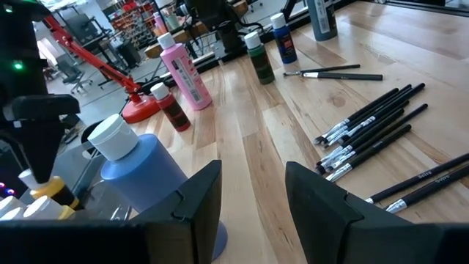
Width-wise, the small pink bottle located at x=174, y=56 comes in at 1.9in.
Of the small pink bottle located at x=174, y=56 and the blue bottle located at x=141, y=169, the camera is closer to the blue bottle.
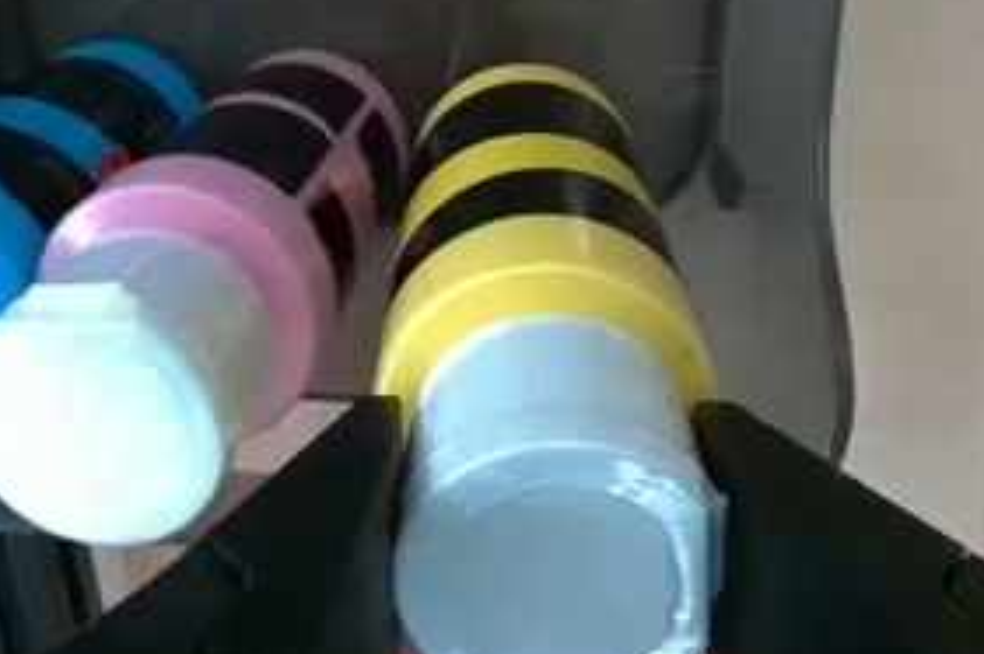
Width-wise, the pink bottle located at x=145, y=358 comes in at 1.2in.
